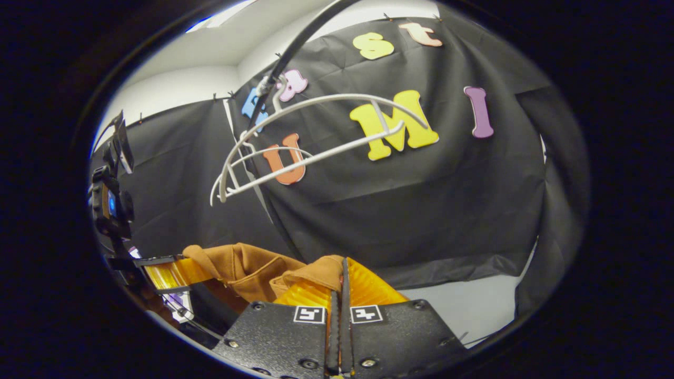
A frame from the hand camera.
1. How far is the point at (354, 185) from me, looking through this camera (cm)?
88.4
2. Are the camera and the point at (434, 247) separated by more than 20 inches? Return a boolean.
True
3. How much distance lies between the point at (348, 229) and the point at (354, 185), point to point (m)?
0.313
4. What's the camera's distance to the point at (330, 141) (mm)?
836
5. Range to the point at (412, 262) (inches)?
37.8
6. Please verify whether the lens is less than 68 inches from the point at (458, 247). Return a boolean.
True
